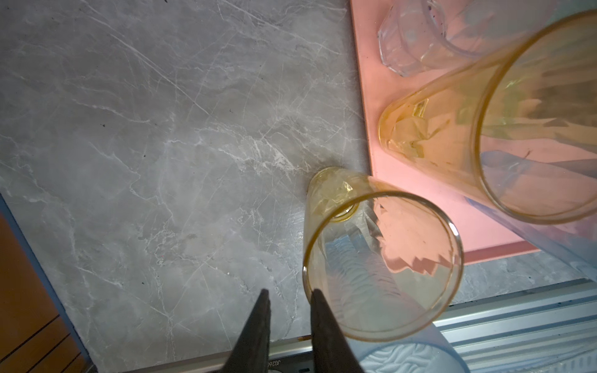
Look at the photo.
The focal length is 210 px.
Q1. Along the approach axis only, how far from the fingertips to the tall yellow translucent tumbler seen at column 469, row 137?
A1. The tall yellow translucent tumbler seen at column 469, row 137 is 28 mm ahead.

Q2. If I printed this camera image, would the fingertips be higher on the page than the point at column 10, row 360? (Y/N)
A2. Y.

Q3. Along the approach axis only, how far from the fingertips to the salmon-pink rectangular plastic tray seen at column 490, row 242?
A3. The salmon-pink rectangular plastic tray seen at column 490, row 242 is 132 mm ahead.

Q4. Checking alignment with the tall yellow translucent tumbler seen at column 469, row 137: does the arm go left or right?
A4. That's right.

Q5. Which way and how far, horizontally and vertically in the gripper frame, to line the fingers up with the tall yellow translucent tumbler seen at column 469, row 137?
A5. To center the tall yellow translucent tumbler seen at column 469, row 137 on the tool axis, the gripper moves 78 mm right and 63 mm up.

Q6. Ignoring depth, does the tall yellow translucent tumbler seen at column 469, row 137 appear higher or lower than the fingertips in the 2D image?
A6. The tall yellow translucent tumbler seen at column 469, row 137 is higher in the 2D image.

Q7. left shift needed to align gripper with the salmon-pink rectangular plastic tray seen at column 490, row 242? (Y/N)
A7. N

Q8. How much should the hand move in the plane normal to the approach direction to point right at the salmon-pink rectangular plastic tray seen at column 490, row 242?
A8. The sideways and vertical offset from the gripper's axis to the salmon-pink rectangular plastic tray seen at column 490, row 242 is 239 mm right and 86 mm down.

